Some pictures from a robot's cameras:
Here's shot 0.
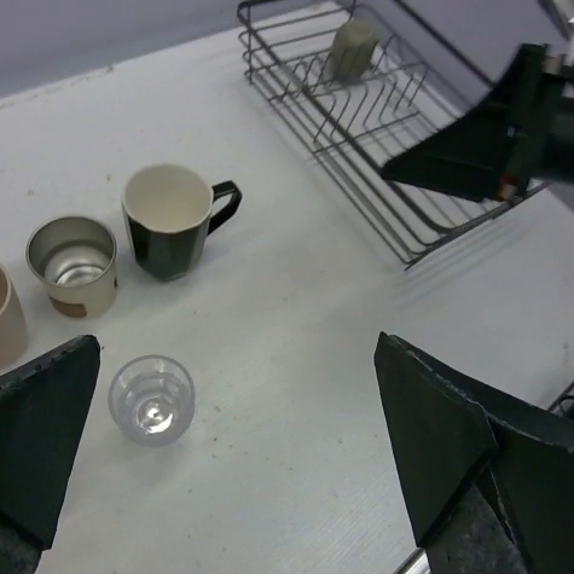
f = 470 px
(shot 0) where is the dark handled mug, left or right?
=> Left
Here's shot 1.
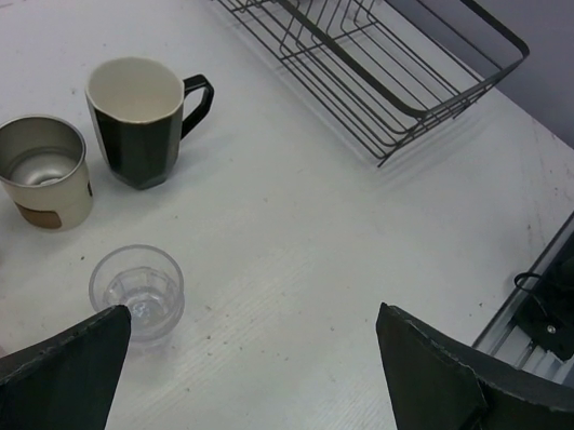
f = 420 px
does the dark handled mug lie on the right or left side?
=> Left
